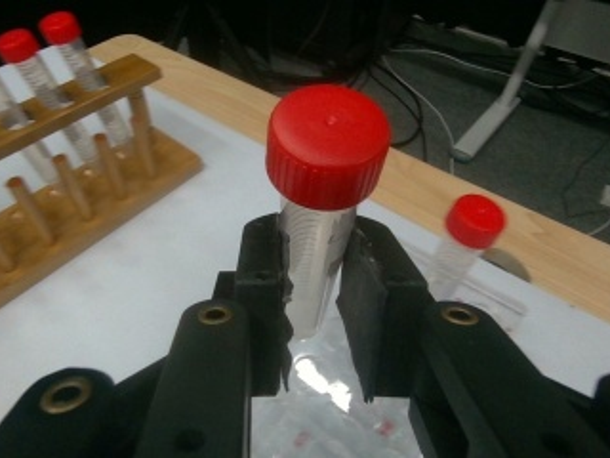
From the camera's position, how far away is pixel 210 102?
46.1cm

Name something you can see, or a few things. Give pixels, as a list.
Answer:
- red-capped tube [321,218]

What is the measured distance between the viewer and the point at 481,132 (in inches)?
55.43

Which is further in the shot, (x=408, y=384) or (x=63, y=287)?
(x=63, y=287)

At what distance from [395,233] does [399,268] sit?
0.249 m

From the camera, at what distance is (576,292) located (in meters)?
0.325

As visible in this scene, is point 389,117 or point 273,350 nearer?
point 273,350

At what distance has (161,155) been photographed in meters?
0.345

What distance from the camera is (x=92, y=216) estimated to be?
293mm

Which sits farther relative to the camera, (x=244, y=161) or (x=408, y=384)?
(x=244, y=161)

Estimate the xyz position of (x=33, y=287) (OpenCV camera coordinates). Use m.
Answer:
(-0.188, 0.040, 0.272)

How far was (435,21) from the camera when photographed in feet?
6.383

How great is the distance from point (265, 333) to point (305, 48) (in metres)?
1.559

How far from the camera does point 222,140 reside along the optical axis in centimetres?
38.7

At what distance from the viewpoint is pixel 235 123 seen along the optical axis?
1.439ft

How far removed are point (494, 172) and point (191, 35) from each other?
112.5 cm

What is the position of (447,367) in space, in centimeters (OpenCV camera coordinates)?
(2.1, 2.0, 6.2)
